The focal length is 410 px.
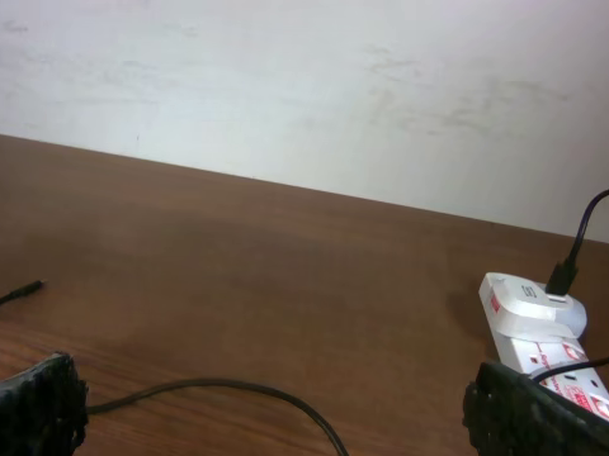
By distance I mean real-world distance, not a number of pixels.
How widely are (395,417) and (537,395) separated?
0.245 m

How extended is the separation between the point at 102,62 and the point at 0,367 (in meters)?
0.471

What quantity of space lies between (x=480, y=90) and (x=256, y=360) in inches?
17.57

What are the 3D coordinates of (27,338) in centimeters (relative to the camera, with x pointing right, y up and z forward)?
(-21.6, -8.7, 30.6)

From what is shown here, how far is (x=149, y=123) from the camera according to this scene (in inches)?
24.51

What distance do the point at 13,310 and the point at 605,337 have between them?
54.3cm

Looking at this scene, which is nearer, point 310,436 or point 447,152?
point 310,436

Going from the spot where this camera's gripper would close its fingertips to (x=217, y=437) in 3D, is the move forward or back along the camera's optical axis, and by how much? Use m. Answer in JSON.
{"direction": "forward", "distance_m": 0.166}

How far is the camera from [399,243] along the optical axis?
525 millimetres

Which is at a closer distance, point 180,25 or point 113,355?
point 113,355

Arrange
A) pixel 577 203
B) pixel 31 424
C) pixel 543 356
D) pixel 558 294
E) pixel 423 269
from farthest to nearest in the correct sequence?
pixel 577 203, pixel 423 269, pixel 558 294, pixel 543 356, pixel 31 424

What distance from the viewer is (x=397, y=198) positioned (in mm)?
626

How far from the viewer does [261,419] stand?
278 millimetres

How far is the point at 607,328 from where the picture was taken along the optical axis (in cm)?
42.7

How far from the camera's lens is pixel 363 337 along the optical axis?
0.365 m

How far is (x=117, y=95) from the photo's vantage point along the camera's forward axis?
60.9cm

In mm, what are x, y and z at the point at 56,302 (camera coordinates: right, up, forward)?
(-216, -65, 345)

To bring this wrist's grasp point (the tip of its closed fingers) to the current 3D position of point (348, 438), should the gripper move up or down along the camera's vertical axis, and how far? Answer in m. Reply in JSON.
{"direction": "down", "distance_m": 0.107}

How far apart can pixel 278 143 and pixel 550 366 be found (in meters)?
0.433

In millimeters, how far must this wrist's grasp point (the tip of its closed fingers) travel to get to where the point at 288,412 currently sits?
214

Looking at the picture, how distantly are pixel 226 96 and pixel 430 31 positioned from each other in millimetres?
285

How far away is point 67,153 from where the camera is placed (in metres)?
0.632

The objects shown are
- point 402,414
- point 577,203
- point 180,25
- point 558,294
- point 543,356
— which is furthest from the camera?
point 577,203

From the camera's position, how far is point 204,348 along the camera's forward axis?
12.79 inches

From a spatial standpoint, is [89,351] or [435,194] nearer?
[89,351]

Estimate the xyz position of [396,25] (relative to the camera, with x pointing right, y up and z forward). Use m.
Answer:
(0.115, 0.255, 0.524)

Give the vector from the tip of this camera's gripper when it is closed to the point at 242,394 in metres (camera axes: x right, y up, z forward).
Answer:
(-0.038, -0.085, 0.198)
